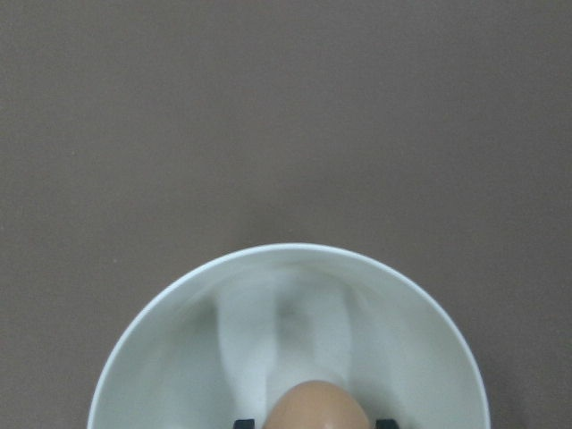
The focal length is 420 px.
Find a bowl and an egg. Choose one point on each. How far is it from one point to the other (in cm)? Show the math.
Bowl: at (271, 317), depth: about 16.5 cm
Egg: at (315, 404), depth: about 14.7 cm
Gap across the image: about 3.1 cm
Depth gap = 16.5 - 14.7 = 1.8 cm
Total distance = sqrt(gap across the image^2 + depth gap^2) = sqrt(3.1^2 + 1.8^2) = 3.6 cm
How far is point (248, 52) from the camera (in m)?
0.170
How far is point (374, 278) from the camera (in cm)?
13.9
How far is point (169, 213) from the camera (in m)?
0.166
